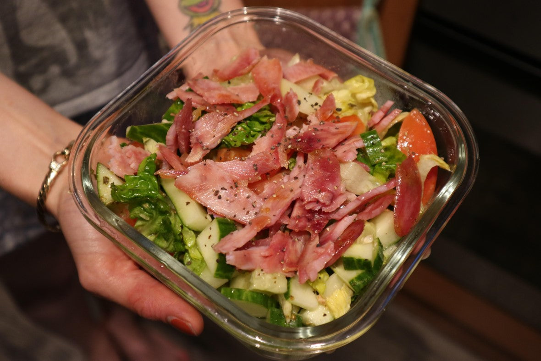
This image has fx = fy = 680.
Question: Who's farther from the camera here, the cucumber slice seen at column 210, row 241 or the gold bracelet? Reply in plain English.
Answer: I'd go with the gold bracelet.

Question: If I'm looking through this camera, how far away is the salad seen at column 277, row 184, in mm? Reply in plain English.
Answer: Around 316 mm.

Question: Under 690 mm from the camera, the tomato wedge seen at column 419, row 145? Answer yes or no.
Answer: yes

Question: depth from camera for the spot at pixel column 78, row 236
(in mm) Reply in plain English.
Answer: 348 mm, roughly.

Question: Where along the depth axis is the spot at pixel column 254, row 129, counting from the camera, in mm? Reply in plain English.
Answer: It's roughly 330 mm from the lens.

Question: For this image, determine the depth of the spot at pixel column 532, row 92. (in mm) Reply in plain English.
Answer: 483 mm, roughly.

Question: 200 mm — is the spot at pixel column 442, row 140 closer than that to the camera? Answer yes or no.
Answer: no

